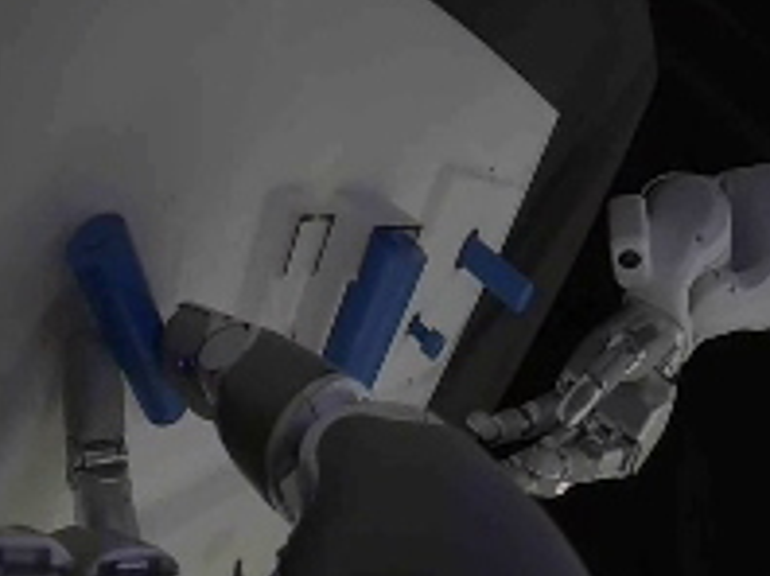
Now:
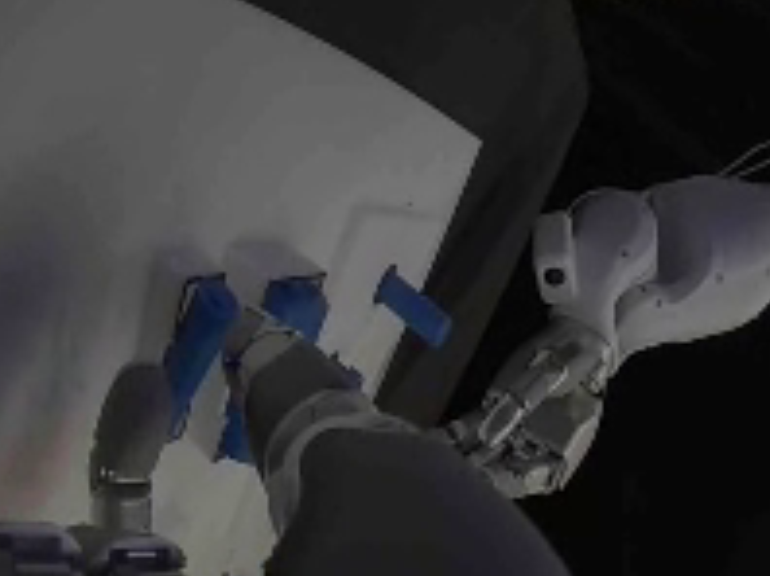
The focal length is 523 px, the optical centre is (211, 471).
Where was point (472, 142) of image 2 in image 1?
[551, 112]
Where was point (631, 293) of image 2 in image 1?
[705, 278]
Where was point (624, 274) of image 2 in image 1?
[698, 258]
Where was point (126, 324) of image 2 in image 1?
[234, 261]
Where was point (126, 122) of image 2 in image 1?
[247, 54]
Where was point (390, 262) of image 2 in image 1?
[473, 226]
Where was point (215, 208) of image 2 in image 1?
[321, 151]
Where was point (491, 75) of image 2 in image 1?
[569, 45]
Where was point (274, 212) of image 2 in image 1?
[372, 162]
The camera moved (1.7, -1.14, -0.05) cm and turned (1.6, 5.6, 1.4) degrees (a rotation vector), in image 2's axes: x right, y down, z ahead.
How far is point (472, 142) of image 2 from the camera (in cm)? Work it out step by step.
Match in image 1: (551, 112)
Lens distortion: too large to triangulate
Depth by eye ≈ 29.7 cm
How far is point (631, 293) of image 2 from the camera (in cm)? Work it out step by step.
Match in image 1: (705, 278)
Lens distortion: too large to triangulate
Depth by eye ≈ 34.7 cm
